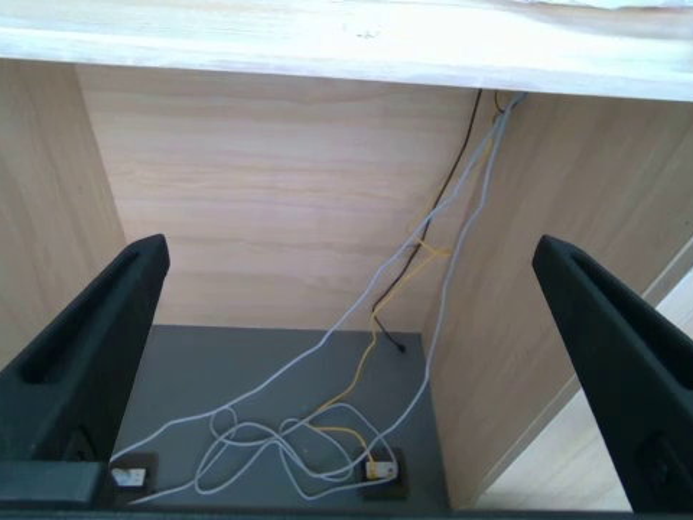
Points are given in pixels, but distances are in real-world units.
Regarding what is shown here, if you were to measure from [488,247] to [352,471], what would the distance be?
1.943ft

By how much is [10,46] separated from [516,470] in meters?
0.898

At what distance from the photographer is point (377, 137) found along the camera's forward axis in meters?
0.954

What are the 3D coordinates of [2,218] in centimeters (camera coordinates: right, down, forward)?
(-46.5, -5.5, 64.7)

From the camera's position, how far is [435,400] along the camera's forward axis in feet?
4.080

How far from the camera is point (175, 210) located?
1.055 m

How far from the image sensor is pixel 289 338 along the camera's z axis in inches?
52.64

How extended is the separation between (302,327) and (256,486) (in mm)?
426

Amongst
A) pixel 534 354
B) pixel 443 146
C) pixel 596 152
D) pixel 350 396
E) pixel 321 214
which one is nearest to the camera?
pixel 596 152

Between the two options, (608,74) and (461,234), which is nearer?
(608,74)

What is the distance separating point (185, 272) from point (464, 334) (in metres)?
0.667

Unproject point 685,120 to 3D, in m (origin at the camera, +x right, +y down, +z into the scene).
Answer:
(0.336, -0.139, 0.520)

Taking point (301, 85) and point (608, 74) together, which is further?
point (301, 85)

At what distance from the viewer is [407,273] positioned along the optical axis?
4.004 feet

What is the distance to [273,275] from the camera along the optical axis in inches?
47.70

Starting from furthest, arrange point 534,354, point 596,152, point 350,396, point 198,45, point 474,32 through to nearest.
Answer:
point 350,396 > point 534,354 > point 596,152 > point 474,32 > point 198,45

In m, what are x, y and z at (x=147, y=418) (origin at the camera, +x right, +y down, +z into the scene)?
(-0.477, 0.380, 1.157)

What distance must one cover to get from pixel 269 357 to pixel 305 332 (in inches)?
4.81

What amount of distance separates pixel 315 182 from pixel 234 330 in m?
0.531

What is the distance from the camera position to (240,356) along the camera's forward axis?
1288mm

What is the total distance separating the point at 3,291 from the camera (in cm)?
65.6

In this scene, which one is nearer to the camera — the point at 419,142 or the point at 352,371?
the point at 419,142

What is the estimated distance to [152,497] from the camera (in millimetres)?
1053
